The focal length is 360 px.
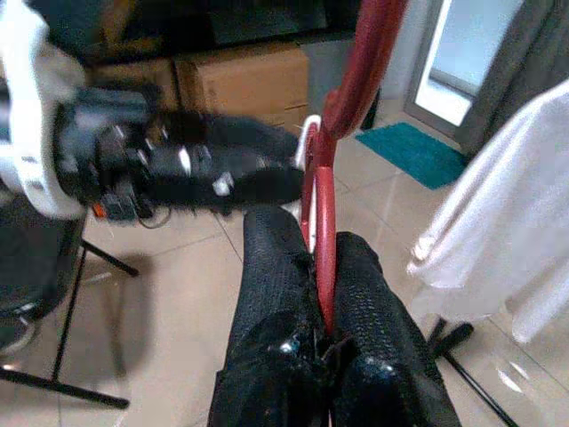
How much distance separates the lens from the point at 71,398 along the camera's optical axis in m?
0.858

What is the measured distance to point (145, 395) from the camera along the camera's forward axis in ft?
2.790

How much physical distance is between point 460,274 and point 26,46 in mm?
562

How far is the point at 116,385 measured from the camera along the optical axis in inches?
34.30

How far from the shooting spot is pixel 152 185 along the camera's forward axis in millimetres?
152

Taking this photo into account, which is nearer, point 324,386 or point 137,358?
point 324,386

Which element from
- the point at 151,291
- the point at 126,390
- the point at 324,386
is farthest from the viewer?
the point at 151,291

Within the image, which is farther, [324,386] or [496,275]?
[496,275]

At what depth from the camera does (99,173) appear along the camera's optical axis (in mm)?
144

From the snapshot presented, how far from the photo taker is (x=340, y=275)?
0.235 ft

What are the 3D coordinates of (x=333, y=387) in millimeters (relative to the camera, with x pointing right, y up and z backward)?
(8, -29, -59)

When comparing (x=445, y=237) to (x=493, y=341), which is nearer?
(x=445, y=237)

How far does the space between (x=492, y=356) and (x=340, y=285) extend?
3.498 feet

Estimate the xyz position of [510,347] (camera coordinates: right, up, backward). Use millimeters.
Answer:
(596, -361, -942)

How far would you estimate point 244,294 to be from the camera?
0.220 ft

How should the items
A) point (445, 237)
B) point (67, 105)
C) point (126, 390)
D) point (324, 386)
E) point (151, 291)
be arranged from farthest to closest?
point (151, 291)
point (126, 390)
point (445, 237)
point (67, 105)
point (324, 386)

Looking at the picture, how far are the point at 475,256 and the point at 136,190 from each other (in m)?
0.501

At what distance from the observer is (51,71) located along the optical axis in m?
0.139

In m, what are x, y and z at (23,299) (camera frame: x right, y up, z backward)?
(-0.482, -0.166, -0.668)

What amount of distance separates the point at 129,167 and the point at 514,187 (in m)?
0.479

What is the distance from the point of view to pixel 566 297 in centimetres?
53.8
